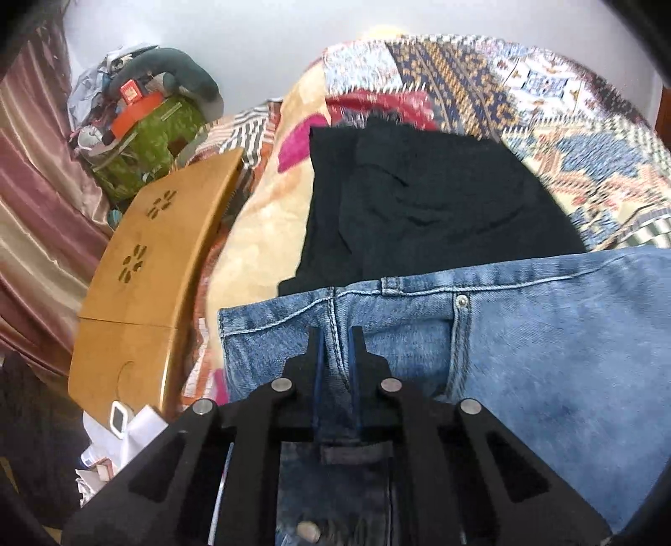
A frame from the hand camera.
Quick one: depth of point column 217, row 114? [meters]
1.111 m
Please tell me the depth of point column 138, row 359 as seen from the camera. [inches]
8.9 in
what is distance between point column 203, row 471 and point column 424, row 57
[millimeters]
525 mm
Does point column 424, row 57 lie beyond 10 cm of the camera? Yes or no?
Yes
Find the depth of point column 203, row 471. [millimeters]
44 mm
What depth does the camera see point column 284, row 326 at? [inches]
5.6 in
